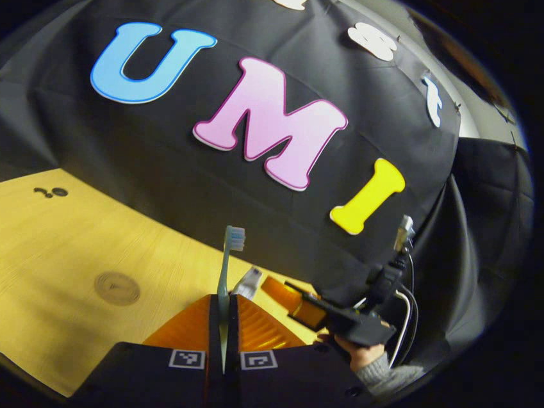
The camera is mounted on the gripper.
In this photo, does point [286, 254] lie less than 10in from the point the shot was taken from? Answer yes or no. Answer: no
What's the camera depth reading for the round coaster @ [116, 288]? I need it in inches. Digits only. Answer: 10.7
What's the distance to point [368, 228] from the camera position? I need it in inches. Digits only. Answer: 27.6
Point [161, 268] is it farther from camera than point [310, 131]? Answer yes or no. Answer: no
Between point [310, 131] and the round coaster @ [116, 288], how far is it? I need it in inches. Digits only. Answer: 24.5
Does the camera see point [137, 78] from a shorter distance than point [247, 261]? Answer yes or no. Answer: yes
